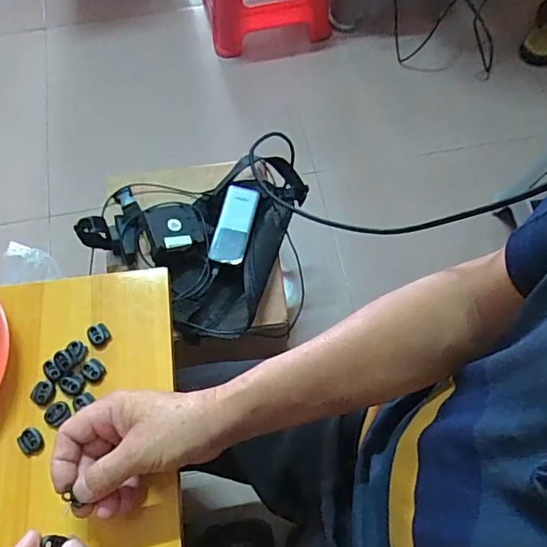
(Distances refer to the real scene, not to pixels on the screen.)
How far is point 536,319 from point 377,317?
120 millimetres

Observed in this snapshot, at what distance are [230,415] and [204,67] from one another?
130.2 centimetres

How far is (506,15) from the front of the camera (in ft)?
4.701

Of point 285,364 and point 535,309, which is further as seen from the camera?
point 285,364

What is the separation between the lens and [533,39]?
143.4cm

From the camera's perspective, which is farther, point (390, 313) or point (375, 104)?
point (375, 104)

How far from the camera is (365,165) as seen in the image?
1297mm

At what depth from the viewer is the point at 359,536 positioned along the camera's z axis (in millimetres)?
438

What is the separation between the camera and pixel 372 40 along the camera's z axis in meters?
1.472

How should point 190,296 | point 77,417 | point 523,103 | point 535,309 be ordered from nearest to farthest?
point 535,309, point 77,417, point 190,296, point 523,103

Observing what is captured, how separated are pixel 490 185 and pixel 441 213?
0.443 feet

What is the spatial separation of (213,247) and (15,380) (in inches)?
15.69

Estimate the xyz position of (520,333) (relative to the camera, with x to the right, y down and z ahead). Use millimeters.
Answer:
(167, 41, 344)

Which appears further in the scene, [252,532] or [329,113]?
[329,113]

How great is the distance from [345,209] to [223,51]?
0.574m

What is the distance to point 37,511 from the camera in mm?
410

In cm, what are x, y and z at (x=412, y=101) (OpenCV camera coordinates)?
(36.0, -43.8, 136.4)

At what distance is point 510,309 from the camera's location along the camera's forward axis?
0.356 m

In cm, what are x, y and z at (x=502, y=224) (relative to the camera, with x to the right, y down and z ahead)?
(50.5, -10.3, 114.3)

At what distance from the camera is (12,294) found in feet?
1.604

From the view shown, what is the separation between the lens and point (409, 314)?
15.97 inches

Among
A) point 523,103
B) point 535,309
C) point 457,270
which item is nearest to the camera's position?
point 535,309
